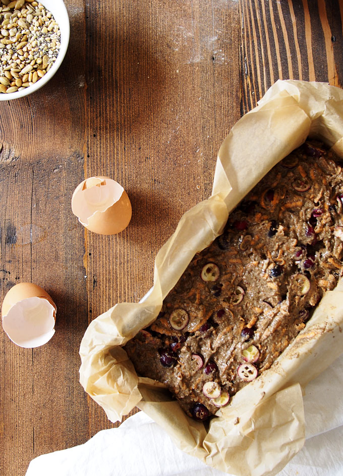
Query: What's the z-distance of the cracked eggshell located at (102, 205) from the camera?
Result: 477 millimetres
Query: teleop here, will the cracked eggshell located at (102, 205) fit between the pads at 24 millimetres open? Write 1 for yes and 0 for no.
Result: 0
